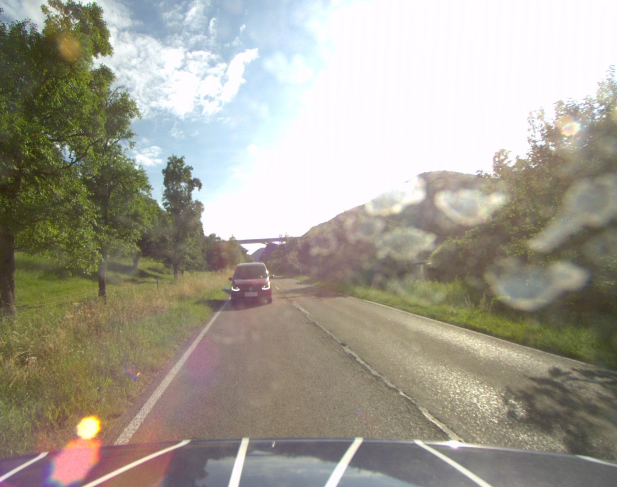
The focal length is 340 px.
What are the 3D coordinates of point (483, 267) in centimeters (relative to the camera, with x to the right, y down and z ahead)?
(932, 145, 2066)

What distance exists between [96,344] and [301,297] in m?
11.9

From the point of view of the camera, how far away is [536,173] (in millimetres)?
9257

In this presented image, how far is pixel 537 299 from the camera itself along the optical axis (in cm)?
2566

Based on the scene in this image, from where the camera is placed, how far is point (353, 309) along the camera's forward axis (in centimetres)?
1245

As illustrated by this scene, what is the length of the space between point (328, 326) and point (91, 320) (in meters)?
6.00

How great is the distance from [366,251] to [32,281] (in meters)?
25.9

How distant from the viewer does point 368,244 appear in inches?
1144

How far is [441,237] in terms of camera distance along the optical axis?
2150 inches

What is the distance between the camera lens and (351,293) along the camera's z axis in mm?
17800

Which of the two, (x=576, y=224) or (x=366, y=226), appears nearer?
(x=576, y=224)

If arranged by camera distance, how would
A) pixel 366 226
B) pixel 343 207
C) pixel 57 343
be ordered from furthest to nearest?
pixel 343 207 → pixel 366 226 → pixel 57 343

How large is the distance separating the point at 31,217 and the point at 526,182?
11.9 m

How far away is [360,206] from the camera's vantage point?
2854cm

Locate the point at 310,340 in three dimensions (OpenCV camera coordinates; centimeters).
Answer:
(-2, 216, 742)

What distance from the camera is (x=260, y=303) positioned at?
14.8 metres

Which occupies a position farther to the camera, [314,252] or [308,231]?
[308,231]

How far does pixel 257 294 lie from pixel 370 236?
55.1 feet

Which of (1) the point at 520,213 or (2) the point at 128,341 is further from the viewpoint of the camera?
(1) the point at 520,213

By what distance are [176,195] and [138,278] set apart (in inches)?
282

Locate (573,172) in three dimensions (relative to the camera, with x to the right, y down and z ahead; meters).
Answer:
(6.02, -1.59, 9.35)

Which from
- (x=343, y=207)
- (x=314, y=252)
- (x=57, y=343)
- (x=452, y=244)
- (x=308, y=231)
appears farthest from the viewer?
(x=308, y=231)

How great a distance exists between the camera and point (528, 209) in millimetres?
9369
